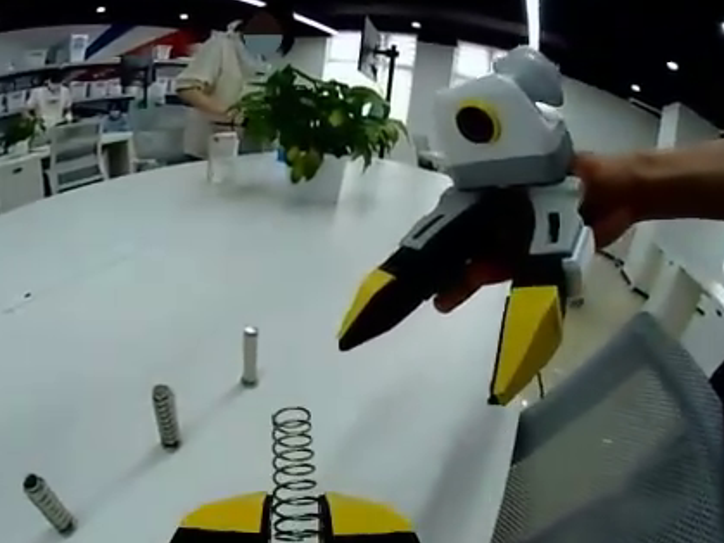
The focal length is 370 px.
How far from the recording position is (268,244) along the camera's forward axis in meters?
0.588

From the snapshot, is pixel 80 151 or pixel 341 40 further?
pixel 341 40

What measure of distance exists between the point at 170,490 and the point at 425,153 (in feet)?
11.853

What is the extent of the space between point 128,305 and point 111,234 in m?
0.276

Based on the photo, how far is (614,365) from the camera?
10.31 inches

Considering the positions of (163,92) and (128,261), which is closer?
(128,261)

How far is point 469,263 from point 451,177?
5.5 cm

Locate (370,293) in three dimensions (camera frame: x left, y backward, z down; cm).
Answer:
(-0.5, -19.3, 1.1)

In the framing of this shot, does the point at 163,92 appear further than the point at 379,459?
Yes

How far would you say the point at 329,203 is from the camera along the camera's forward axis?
34.40 inches

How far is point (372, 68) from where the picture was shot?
6.692ft

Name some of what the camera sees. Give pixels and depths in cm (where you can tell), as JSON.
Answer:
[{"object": "plant", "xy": [320, 111], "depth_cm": 72.8}, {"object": "loose spring", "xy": [296, 464]}]

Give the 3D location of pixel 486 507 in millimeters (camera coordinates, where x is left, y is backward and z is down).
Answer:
(-103, -224, 171)

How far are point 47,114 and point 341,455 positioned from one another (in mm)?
4647

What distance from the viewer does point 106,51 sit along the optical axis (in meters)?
3.840

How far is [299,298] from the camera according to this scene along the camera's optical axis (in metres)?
0.450

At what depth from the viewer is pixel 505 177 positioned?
0.641 feet

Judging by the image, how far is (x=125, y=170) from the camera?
2.528m
